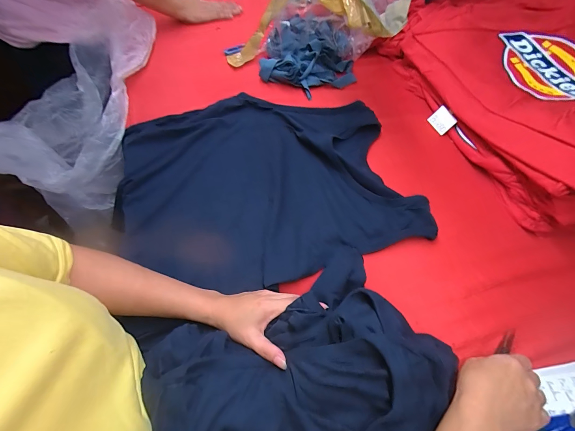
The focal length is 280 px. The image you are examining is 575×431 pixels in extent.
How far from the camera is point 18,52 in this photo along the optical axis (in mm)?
708

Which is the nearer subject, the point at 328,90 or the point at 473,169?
the point at 473,169

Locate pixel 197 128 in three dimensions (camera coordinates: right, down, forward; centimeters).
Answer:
(-18.9, -18.3, 58.0)

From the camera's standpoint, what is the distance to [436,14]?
62.7 cm

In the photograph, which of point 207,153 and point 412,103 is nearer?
point 207,153

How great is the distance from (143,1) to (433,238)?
2.836 ft

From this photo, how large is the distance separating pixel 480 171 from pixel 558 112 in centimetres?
14.2

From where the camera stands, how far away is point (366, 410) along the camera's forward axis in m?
0.298

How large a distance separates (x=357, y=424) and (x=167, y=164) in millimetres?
513

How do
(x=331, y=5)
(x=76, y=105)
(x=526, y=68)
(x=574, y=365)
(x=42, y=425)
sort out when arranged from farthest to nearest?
1. (x=76, y=105)
2. (x=526, y=68)
3. (x=331, y=5)
4. (x=574, y=365)
5. (x=42, y=425)

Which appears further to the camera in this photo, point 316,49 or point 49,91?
point 49,91

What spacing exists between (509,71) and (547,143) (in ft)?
0.641

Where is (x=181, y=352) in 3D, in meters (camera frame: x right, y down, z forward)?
(-0.118, 0.153, 0.308)

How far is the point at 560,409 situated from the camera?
37.1cm

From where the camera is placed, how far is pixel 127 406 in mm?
236

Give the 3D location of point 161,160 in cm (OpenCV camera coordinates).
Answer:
(-25.0, -10.9, 55.0)

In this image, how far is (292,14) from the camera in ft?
2.267

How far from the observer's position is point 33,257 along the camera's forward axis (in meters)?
0.284

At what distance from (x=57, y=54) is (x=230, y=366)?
0.873 metres

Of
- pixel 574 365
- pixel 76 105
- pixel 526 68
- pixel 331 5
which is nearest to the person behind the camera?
pixel 574 365

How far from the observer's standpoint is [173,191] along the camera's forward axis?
52.6 cm

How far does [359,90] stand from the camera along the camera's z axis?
68.3 centimetres

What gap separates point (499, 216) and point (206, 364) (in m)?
0.542
